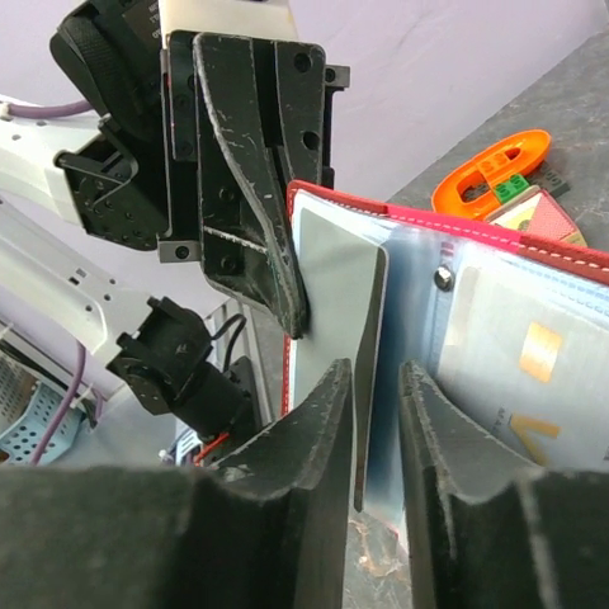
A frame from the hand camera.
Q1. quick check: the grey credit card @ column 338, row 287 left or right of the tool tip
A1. Left

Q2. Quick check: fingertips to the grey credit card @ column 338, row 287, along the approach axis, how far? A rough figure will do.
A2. About 0.03 m

